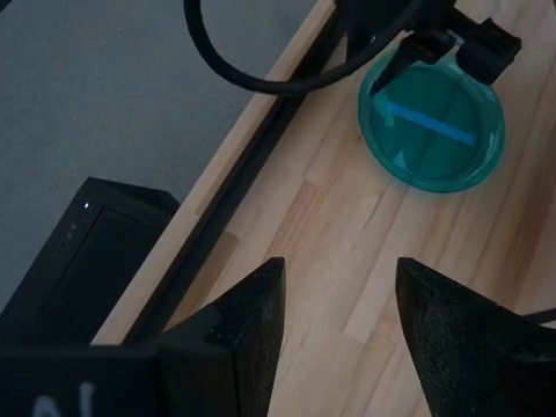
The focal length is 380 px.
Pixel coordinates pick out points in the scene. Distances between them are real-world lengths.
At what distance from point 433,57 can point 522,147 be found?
189mm

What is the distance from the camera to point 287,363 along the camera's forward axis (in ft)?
1.003

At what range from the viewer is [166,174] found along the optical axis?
1146 mm

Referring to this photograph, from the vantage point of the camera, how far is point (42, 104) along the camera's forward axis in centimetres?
114.9

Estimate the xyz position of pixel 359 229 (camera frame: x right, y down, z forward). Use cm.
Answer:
(7.5, 2.0, 33.9)

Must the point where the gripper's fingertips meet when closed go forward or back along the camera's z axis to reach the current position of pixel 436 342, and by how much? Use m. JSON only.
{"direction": "back", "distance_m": 0.030}

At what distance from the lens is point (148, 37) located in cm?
123.5

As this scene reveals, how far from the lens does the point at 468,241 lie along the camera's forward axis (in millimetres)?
350

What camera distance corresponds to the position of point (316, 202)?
0.339 m

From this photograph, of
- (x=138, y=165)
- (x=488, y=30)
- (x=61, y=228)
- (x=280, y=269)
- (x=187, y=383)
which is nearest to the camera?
(x=187, y=383)

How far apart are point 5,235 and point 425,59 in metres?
1.163

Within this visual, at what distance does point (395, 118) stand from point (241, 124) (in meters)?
0.153

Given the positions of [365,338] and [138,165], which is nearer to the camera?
[365,338]

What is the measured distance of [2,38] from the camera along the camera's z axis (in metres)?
1.178

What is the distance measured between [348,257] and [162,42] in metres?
1.154

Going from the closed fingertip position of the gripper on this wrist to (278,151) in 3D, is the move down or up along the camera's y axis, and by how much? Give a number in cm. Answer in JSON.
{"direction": "up", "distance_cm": 7.3}

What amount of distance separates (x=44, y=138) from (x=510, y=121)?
46.57 inches

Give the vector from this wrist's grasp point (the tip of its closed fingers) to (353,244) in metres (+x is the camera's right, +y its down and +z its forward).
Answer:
(0.049, 0.013, 0.227)

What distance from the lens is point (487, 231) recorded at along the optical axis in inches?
13.95

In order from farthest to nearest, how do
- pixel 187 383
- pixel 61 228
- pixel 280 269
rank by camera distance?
pixel 61 228 > pixel 280 269 > pixel 187 383

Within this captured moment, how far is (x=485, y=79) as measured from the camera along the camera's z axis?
247 mm

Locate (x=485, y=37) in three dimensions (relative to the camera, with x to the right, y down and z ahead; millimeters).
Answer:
(140, -115, 240)

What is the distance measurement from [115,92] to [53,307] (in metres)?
0.797

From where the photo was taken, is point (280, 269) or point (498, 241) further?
point (498, 241)

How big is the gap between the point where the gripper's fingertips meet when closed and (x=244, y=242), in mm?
222

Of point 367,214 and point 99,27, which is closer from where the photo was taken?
point 367,214

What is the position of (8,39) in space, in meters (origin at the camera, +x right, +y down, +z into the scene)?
(-0.788, -0.496, 1.179)
